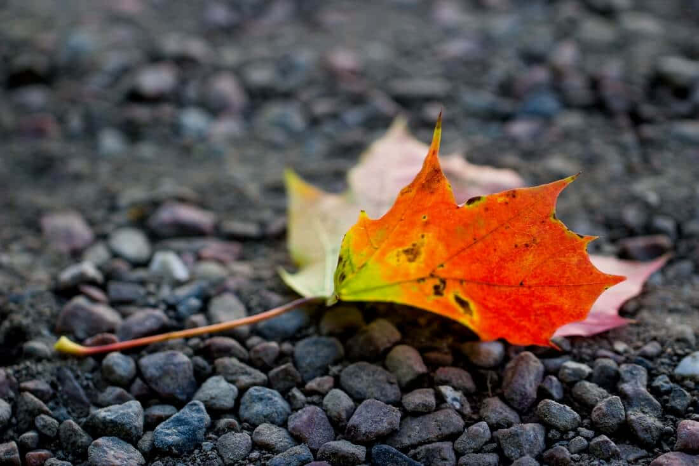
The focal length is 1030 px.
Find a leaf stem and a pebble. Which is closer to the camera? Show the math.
Leaf stem: at (188, 332), depth ≈ 34.5 cm
Pebble: at (426, 429), depth ≈ 31.2 cm
Depths: 31.2 < 34.5
Answer: pebble
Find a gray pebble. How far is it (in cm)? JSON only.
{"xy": [370, 383], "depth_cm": 32.8}
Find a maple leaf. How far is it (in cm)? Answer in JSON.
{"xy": [473, 259], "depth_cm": 32.1}
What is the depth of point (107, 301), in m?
0.37
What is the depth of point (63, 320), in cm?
35.3
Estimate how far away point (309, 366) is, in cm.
33.8
